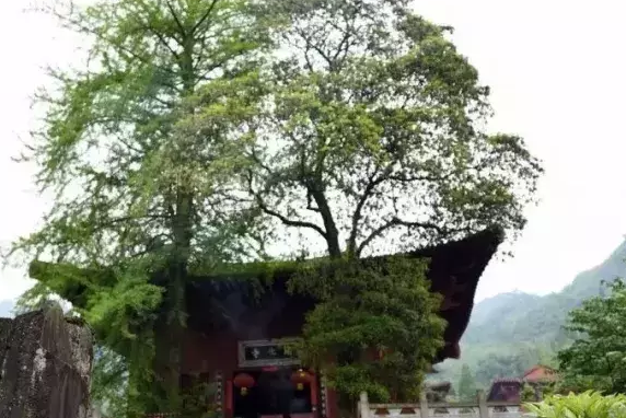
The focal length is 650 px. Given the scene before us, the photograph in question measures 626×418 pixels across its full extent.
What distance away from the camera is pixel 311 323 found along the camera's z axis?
14.0m

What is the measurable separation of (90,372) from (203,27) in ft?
46.0

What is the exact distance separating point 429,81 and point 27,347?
41.6 feet

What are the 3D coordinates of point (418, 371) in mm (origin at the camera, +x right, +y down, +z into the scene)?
(2137, 3332, 13433)

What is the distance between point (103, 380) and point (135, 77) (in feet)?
23.5

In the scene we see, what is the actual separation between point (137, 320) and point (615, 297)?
11.4 meters

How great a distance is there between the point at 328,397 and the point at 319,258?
14.2 feet

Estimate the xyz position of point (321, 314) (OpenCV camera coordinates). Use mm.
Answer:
(151, 2246, 13812)

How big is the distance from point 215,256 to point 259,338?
4380 millimetres

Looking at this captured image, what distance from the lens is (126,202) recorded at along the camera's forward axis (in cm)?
1463

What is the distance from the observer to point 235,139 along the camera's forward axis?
1344cm

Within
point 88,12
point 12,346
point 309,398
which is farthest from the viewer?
point 309,398

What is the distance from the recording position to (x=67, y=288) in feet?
46.5

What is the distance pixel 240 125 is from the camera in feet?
45.0

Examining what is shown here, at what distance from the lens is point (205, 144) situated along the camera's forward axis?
13552mm

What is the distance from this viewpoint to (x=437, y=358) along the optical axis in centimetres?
1778

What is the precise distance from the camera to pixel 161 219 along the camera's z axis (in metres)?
14.5

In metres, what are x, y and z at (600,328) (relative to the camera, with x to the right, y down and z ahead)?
(6.95, 2.93, 16.32)

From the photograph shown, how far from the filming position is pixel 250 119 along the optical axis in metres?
13.8

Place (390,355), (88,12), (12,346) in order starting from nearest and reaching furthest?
(12,346) < (390,355) < (88,12)

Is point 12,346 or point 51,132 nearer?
point 12,346

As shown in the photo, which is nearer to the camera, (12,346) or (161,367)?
(12,346)

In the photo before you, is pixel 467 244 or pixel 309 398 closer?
pixel 467 244
